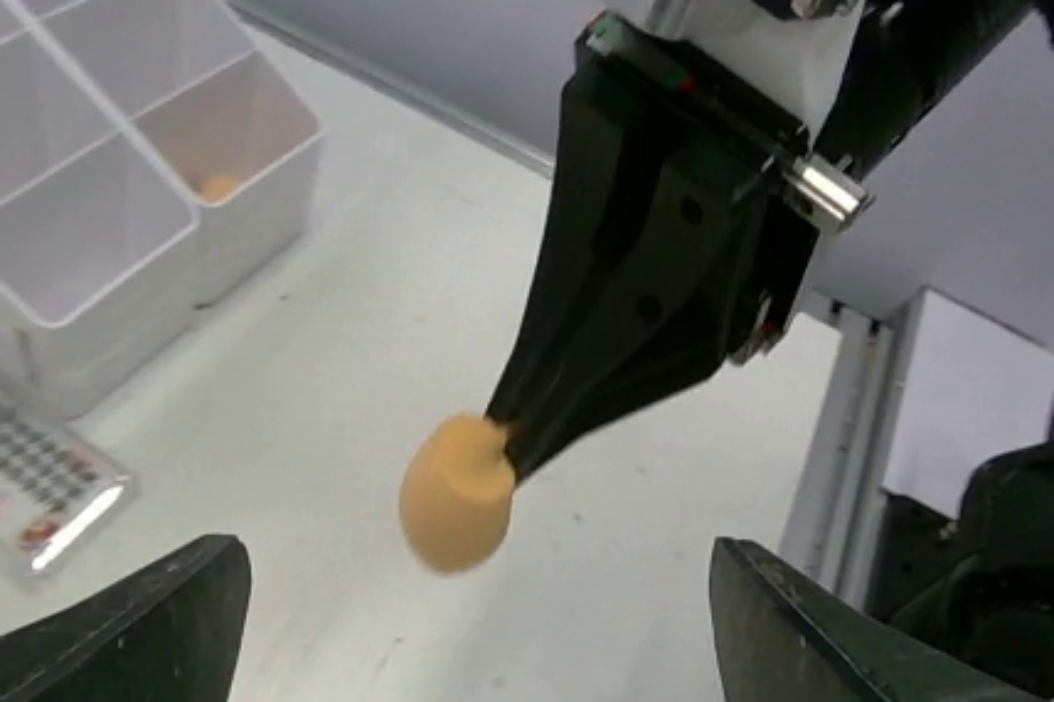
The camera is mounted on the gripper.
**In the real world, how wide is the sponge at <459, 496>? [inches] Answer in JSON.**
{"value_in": 1.3}

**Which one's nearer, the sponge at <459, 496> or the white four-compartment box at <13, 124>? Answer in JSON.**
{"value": "sponge"}

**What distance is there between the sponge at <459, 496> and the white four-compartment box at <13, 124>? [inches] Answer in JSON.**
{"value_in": 12.4}

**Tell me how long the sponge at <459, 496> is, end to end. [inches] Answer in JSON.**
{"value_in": 1.8}

